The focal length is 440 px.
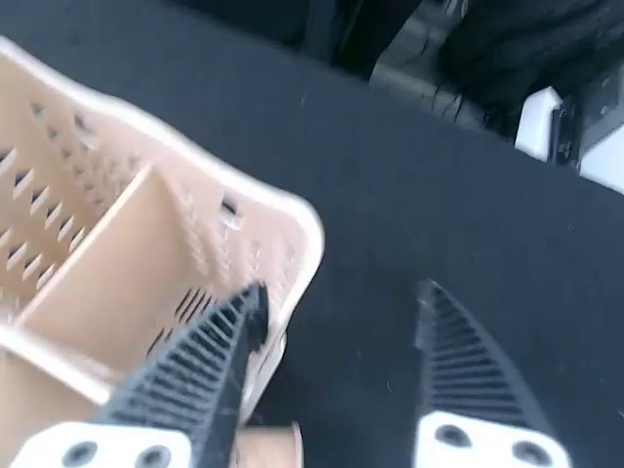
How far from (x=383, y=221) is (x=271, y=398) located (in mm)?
143

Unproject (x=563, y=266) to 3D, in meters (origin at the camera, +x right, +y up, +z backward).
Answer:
(0.177, -0.024, -0.326)

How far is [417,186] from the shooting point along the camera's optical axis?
0.34 m

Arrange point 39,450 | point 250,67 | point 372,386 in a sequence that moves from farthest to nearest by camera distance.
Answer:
point 250,67
point 372,386
point 39,450

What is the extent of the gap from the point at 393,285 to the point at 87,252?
0.634ft

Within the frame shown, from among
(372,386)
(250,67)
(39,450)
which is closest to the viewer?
(39,450)

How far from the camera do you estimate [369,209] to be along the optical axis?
323 mm

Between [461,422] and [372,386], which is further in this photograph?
[372,386]

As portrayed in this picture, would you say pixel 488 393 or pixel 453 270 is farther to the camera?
pixel 453 270

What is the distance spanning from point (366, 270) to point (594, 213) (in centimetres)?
19.3

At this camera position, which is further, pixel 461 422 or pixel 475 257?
pixel 475 257

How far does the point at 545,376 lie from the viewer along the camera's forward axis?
0.960ft

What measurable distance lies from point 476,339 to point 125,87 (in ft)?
1.08

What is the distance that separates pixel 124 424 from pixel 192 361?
0.02 metres

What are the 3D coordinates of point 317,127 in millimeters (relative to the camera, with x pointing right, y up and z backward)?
(-5, 84, -344)

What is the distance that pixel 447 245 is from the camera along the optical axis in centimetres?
32.0

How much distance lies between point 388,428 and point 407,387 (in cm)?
2.7

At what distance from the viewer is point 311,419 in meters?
0.26

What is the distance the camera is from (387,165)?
1.114 feet

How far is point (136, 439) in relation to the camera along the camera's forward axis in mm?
75

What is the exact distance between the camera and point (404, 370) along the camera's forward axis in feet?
0.93

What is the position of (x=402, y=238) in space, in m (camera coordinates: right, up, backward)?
(0.057, -0.003, -0.318)

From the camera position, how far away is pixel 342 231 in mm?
314
